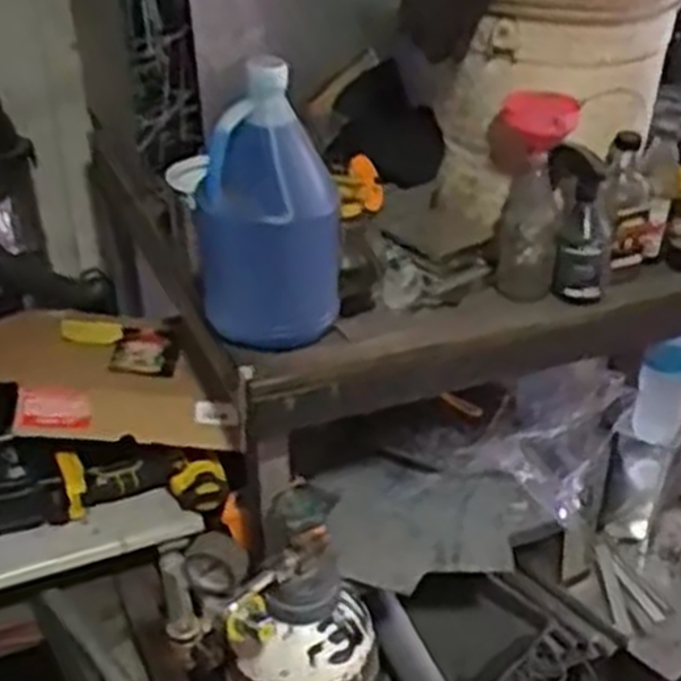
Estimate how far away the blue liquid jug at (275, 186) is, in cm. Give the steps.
Endpoints: (268, 55), (266, 351)
Physical size: about 31.7 cm
Size in the image = sqrt((268 - 266)^2 + (351 - 55)^2) = 296 px
Focal length: about 1050 px
Depth = focal length * physical size / size in the image = 1050 * 31.7 / 296 = 112.4 cm
